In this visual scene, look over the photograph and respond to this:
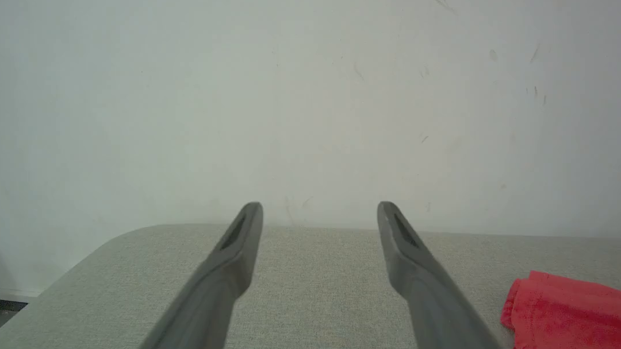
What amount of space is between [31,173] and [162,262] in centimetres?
42.4

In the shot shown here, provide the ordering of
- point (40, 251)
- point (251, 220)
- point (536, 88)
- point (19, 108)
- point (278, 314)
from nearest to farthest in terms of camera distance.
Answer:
point (251, 220) < point (278, 314) < point (536, 88) < point (19, 108) < point (40, 251)

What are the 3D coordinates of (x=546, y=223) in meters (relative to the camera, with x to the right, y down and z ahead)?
(0.451, 0.094, 0.497)

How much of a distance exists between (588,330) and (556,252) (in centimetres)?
12.2

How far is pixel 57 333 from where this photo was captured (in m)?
0.275

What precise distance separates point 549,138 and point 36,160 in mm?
932

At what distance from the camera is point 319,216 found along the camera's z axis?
0.545 metres

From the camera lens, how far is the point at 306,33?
40.5 cm

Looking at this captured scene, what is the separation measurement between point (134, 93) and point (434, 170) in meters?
0.521

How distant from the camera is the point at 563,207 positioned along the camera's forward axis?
481 millimetres

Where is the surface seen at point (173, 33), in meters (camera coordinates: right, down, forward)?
(-0.205, -0.212, 0.425)

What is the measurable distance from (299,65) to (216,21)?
0.134 m

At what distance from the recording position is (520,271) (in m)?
0.286

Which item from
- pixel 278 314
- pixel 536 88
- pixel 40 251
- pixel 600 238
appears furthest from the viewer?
pixel 40 251

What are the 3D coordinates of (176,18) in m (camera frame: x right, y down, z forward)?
(-0.197, -0.230, 0.415)

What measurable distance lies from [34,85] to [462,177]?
0.758m

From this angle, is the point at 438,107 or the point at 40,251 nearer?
the point at 438,107

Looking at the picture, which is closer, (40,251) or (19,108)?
(19,108)

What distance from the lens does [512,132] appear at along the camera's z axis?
431 mm

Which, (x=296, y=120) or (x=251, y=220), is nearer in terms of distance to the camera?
(x=251, y=220)

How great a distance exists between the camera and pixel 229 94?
18.03 inches

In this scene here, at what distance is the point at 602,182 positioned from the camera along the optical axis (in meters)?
0.450

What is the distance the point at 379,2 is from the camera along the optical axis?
1.230 feet
